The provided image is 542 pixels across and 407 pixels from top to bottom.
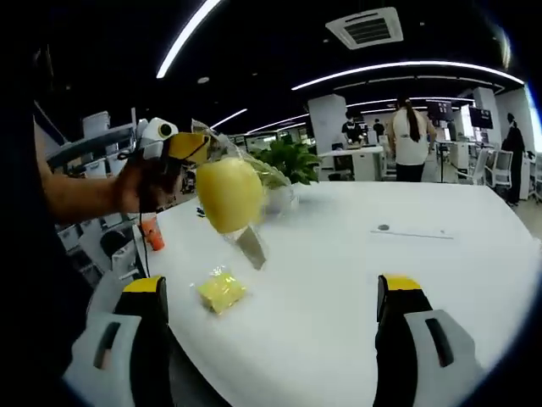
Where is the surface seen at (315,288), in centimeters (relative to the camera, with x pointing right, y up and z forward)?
(9.4, -19.2, 34.8)

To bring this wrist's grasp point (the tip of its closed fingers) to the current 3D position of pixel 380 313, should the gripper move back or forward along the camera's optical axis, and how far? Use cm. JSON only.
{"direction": "back", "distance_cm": 6.0}

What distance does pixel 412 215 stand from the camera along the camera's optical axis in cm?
53.0

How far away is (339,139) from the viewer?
15.664 feet

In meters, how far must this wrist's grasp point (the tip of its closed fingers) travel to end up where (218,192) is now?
0.082

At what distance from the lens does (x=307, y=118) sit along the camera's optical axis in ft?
17.548

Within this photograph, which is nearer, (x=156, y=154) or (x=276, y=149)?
(x=156, y=154)

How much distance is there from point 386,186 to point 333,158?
2.969 metres

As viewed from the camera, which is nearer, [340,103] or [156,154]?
[156,154]

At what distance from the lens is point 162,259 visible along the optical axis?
0.587 m

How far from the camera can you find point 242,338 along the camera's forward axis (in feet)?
0.813

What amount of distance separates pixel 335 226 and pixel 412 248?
0.957 ft

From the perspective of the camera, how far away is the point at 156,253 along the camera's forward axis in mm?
636

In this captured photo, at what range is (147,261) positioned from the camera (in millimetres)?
571

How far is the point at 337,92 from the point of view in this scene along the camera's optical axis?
4603mm

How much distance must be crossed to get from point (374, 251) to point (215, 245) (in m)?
0.547

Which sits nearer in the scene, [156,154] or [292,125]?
[156,154]

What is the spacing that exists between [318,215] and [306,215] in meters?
0.057

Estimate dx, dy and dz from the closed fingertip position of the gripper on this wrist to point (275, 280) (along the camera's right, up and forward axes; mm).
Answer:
(-3, -138, 277)

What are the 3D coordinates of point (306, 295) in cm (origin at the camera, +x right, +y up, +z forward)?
(7.3, -20.0, 33.4)

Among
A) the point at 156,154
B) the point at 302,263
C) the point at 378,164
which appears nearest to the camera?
the point at 156,154

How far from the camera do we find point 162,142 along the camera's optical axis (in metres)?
0.185

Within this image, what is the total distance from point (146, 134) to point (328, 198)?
88.3 centimetres

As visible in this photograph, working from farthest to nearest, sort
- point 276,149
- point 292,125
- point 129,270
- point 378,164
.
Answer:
point 292,125 → point 378,164 → point 129,270 → point 276,149

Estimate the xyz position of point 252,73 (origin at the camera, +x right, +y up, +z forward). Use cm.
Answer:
(-40.7, 266.0, 303.3)

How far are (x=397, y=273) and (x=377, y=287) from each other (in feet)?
0.219

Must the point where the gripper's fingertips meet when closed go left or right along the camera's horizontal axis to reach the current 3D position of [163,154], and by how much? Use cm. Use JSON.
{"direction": "left", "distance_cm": 14.4}
